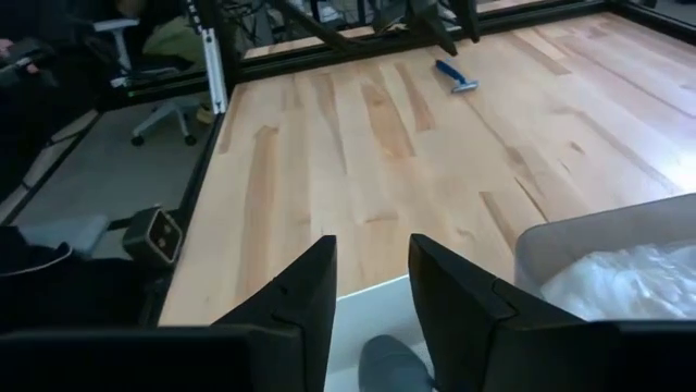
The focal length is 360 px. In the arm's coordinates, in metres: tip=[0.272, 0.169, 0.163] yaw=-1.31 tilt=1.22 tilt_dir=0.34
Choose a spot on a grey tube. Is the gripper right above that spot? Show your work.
Grey tube: at (388, 365)
Spot straight below the gripper: below the picture
Gap right in the picture ≈ -0.014 m
Gap up in the picture ≈ 0.018 m
Picture right, in the arm's axes = (cos(yaw), sin(yaw)) = (cos(-1.31), sin(-1.31)) = (0.258, -0.966)
Picture up, in the arm's axes = (-sin(yaw), cos(yaw)) = (0.966, 0.258)
Move = gap right × picture right + gap up × picture up = -0.014 × (0.258, -0.966) + 0.018 × (0.966, 0.258) = (0.014, 0.018) m
Target = tip + move = (0.272, 0.169) + (0.014, 0.018) = (0.286, 0.187) m
Length of the move = √(0.014² + 0.018²) = 0.023 m
Lined up (within 0.02 m)? 0.023 ≥ 0.02, so no
